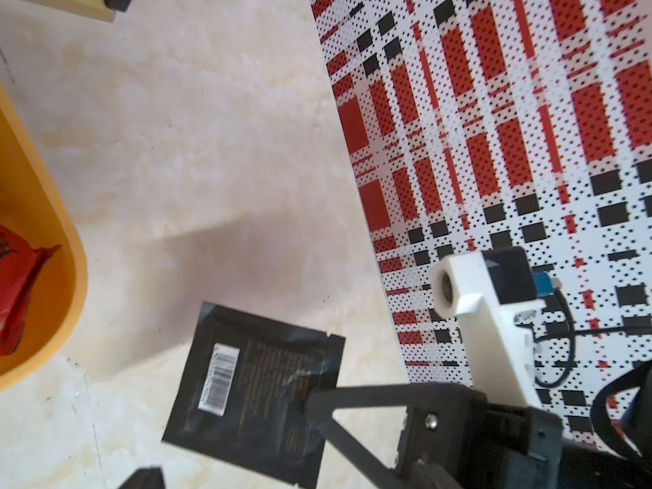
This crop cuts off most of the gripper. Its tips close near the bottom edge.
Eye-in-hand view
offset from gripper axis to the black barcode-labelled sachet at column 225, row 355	left by 34 mm, down by 37 mm
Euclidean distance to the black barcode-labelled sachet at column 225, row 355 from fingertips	113 mm
